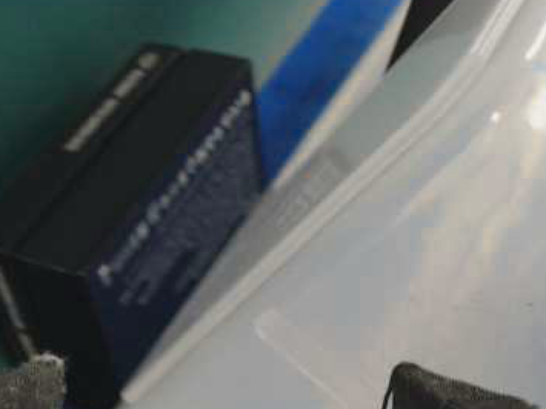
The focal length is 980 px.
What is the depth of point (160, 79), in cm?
38.7
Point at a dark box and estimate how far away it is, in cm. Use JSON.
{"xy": [94, 246], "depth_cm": 32.9}
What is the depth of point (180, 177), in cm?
36.4
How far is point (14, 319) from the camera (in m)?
0.361
